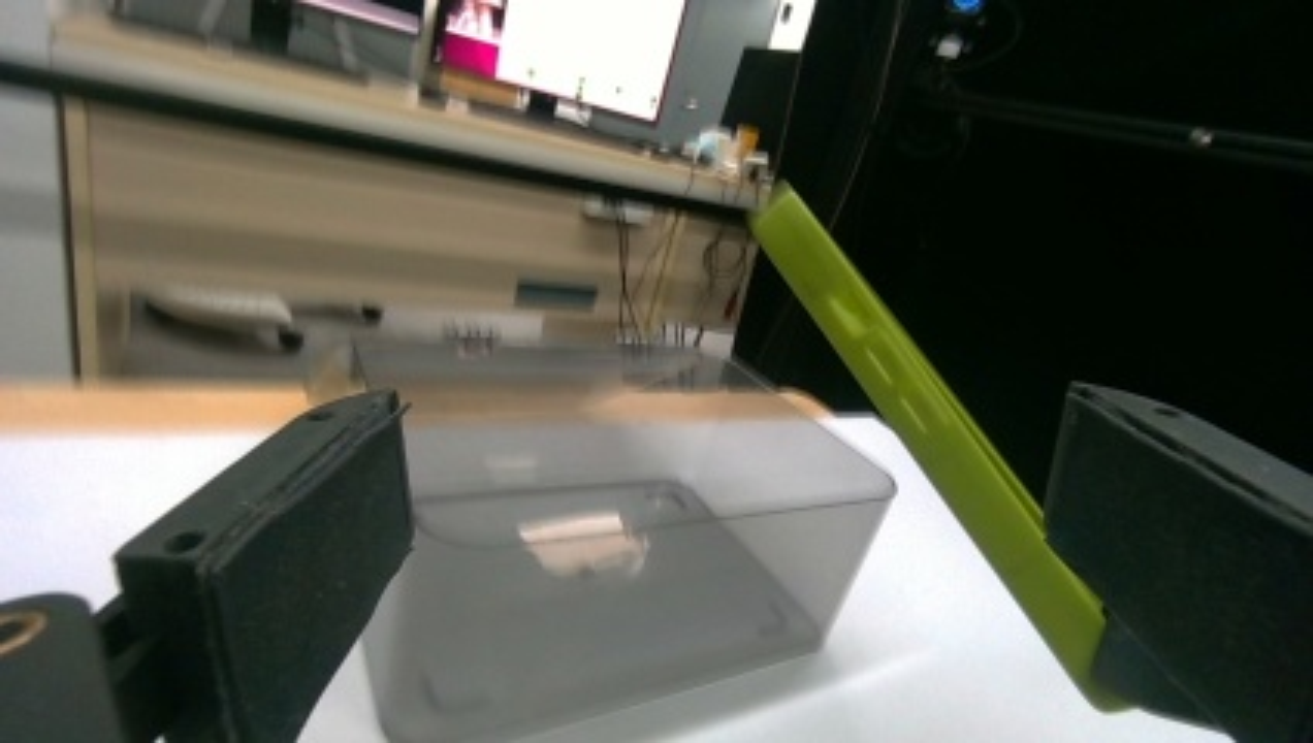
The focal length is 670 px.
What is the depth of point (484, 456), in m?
0.405
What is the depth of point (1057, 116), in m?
1.177
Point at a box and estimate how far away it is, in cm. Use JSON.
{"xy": [620, 543], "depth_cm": 23.8}
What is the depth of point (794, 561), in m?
0.298
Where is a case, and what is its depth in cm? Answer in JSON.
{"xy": [911, 407], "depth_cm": 15.5}
